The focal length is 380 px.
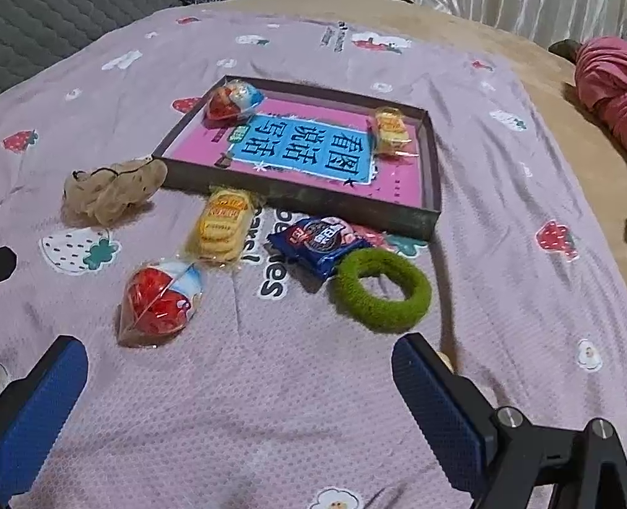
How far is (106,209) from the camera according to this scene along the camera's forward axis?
0.982 ft

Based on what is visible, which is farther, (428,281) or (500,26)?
(500,26)

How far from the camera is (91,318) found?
0.249 meters

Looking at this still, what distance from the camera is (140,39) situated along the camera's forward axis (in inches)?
26.04

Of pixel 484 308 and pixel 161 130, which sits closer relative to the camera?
pixel 484 308

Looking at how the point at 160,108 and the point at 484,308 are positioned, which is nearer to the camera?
the point at 484,308

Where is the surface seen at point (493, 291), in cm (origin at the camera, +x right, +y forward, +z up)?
(16.4, 31.6, -3.5)

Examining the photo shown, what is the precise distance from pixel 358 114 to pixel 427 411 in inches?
19.18

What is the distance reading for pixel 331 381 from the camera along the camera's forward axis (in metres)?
0.245

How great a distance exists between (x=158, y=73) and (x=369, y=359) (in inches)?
22.26

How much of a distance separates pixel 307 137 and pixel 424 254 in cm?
21.2

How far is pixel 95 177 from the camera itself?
29.5 cm

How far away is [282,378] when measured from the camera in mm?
244

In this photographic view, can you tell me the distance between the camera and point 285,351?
0.848ft

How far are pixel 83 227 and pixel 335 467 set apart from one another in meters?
0.295

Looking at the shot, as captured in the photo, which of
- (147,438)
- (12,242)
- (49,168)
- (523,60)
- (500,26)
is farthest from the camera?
(500,26)

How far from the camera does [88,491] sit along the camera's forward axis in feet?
0.535

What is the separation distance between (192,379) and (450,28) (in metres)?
1.340

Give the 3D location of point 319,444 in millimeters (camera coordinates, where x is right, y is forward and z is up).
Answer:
(8, 213, -116)

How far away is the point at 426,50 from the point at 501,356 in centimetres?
76.4

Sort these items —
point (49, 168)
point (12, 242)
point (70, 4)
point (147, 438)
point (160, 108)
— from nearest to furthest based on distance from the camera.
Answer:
point (147, 438)
point (12, 242)
point (49, 168)
point (160, 108)
point (70, 4)

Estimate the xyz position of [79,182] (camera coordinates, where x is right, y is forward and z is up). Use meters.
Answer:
(-0.212, 0.295, 0.065)

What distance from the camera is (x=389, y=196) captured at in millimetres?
398
